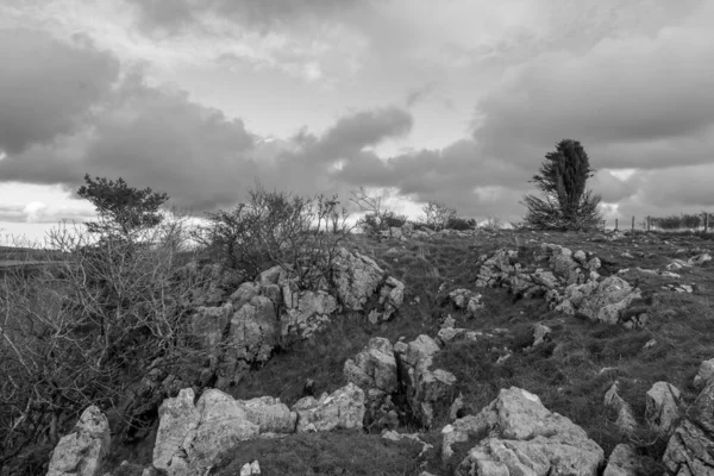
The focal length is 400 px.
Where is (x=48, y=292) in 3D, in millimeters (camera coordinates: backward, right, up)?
(-21703, -16551, -2902)

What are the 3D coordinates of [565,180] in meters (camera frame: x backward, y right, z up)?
(-49.47, 25.51, 7.05)

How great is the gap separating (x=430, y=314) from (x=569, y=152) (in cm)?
3697

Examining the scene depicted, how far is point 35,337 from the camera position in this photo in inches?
720

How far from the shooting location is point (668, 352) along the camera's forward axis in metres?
12.3

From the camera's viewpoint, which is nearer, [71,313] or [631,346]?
[631,346]

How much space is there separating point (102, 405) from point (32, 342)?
13.6ft

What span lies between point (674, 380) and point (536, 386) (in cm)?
369

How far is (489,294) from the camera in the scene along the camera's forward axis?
76.9ft

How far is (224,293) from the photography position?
28156mm

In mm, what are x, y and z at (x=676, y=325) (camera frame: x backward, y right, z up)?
(-13836, 10918, -2989)

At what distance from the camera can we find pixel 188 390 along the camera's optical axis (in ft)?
42.2

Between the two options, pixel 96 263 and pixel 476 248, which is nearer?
pixel 96 263

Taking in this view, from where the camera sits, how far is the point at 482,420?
33.9ft

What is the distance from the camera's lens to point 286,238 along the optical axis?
2786 cm

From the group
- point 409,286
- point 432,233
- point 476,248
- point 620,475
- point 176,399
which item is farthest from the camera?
point 432,233

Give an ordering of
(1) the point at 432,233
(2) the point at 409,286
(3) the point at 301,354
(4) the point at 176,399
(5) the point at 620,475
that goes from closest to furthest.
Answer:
1. (5) the point at 620,475
2. (4) the point at 176,399
3. (3) the point at 301,354
4. (2) the point at 409,286
5. (1) the point at 432,233

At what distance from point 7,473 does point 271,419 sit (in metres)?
11.2

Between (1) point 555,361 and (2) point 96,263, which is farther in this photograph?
(2) point 96,263

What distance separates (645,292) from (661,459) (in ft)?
35.0

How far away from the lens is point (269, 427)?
1224 cm

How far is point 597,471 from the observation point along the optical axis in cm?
812

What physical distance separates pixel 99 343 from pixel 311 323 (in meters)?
10.5
